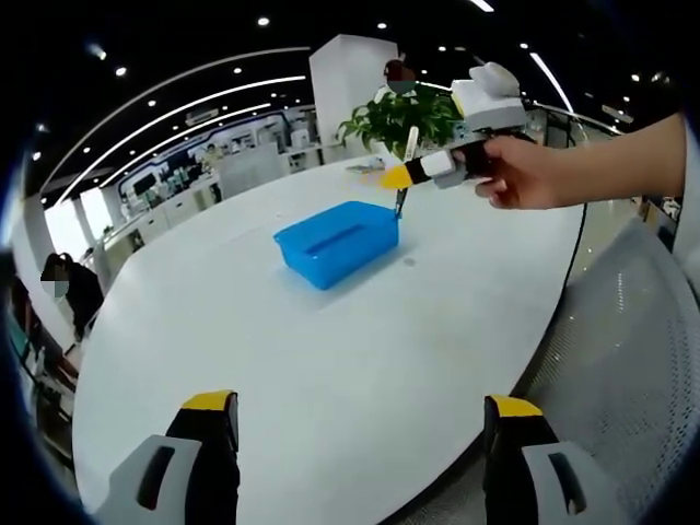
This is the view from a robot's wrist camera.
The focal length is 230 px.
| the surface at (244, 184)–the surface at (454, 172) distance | 163.3 cm. |
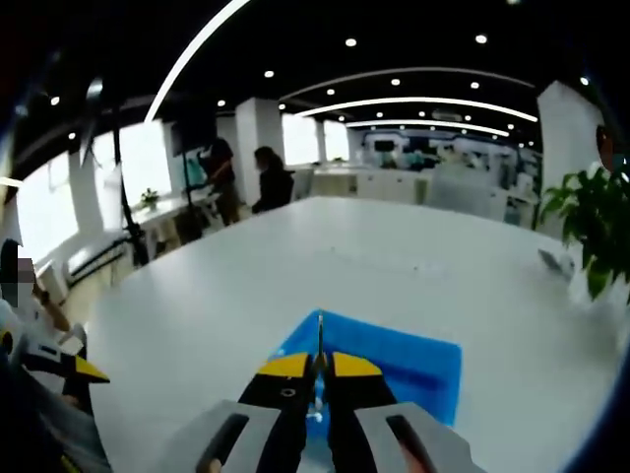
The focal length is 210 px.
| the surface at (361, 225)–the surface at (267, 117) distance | 380.1 cm. |
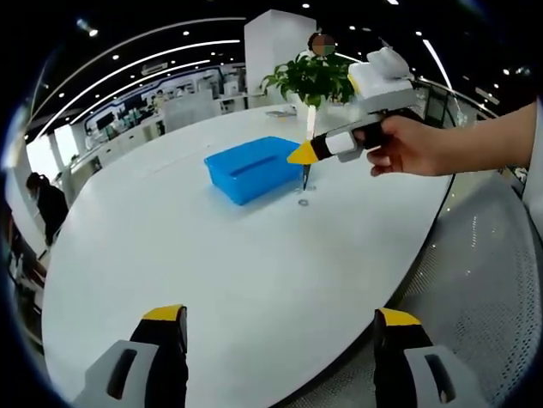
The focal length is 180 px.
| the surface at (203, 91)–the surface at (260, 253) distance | 174.6 cm. |
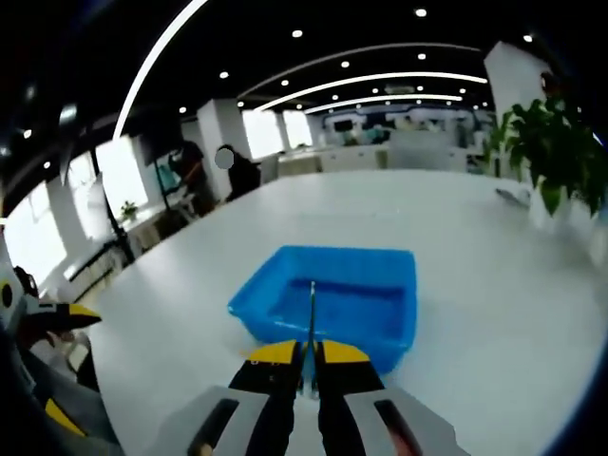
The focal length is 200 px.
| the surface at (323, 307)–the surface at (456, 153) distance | 247.0 cm. |
